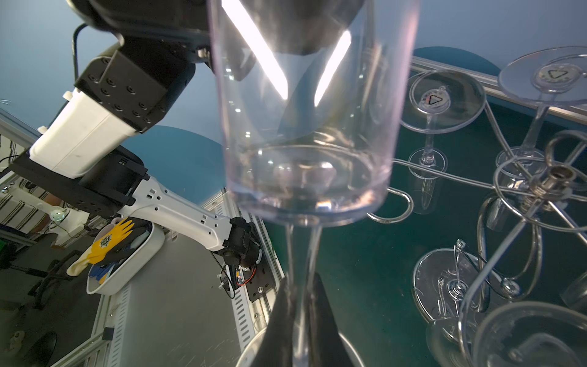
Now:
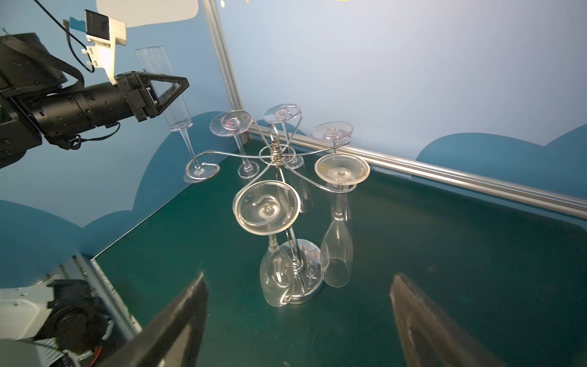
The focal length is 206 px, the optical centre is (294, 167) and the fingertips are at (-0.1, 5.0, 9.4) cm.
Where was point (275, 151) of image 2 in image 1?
[544, 190]
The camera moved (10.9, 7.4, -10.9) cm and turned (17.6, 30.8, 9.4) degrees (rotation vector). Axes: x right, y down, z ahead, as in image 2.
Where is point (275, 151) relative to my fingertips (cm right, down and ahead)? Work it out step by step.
In image 1: (544, 190)
Lens distortion: small
Corrected for the turn = (544, 190) rotated by (-17.6, -30.8, -9.4) degrees = (377, 217)
Disparity in x = 377 - 275 = 102 px
Pixels from centre = 377 - 294 = 83 px
Depth = (focal length · move right - pixels from centre · move ahead) / disparity = (206 · 10.9 - 83 · (-10.9)) / 102 = (2245.4 - (-904.7)) / 102 = 3150.1 / 102 = 30.9 cm
Right of the camera = (x - centre x) · depth / focal length = (275 - 294) · 30.9 / 206 = -2.9 cm
Down from the camera = (y - centre y) · depth / focal length = (151 - 167) · 30.9 / 206 = -2.4 cm
Offset = (right, down, depth) - fingertips = (-2.9, -2.4, 30.9) - (-0.1, 5.0, 9.4) = (-2.8, -7.4, 21.5) cm
Between the fingers? no
